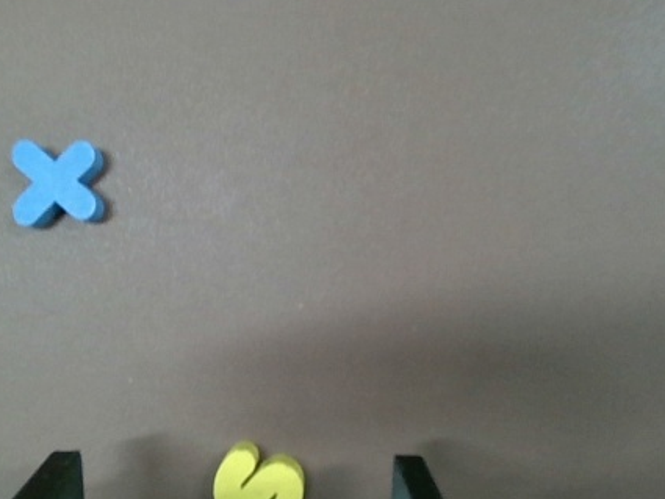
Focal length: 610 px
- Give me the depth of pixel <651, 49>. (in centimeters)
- Roughly 17.9 centimeters.
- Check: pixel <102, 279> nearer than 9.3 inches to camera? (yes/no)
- Yes.
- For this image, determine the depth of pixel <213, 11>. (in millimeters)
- Roughly 178 millimeters.
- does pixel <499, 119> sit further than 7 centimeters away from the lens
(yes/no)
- Yes.
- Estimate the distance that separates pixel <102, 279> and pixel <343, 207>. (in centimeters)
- Roughly 7.4 centimeters.
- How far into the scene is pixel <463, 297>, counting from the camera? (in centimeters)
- Roughly 17.5 centimeters.
